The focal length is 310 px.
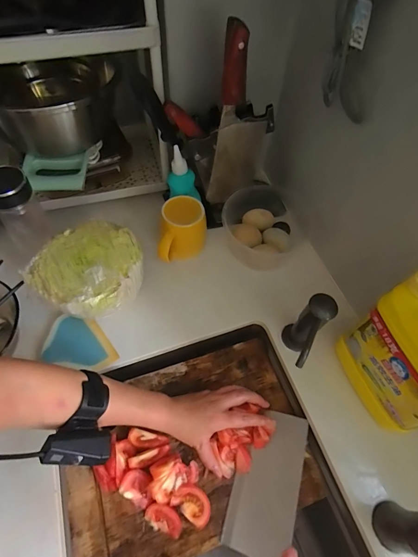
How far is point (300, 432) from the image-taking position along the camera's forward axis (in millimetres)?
455

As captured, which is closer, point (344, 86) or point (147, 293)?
point (344, 86)

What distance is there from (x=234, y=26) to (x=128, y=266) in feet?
1.087

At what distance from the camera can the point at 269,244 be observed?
57.4 cm

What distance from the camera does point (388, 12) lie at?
341 mm

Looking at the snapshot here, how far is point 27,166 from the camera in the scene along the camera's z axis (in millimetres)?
531

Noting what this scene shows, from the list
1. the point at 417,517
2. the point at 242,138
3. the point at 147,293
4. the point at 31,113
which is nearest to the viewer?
the point at 417,517

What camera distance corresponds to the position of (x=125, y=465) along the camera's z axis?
0.433 m

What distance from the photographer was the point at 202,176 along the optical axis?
1.852 feet

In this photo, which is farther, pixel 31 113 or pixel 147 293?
pixel 147 293

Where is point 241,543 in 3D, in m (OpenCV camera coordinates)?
(0.042, 0.341, 0.402)

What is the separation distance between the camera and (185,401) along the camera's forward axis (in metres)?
0.461

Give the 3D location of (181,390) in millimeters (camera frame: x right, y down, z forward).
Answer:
(-44, 184, 514)

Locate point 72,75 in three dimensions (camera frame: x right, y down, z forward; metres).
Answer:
(-0.243, -0.362, 0.558)

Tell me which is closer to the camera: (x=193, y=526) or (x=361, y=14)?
(x=361, y=14)

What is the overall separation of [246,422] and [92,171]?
1.630 feet

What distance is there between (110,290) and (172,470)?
25.8 cm

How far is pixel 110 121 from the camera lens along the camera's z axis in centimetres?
57.8

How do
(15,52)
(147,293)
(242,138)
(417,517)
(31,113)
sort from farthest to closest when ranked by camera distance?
(147,293) → (242,138) → (31,113) → (15,52) → (417,517)

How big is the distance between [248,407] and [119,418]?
0.615 feet

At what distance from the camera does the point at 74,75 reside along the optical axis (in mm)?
558

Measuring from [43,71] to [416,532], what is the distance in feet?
2.752

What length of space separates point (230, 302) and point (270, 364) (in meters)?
0.146
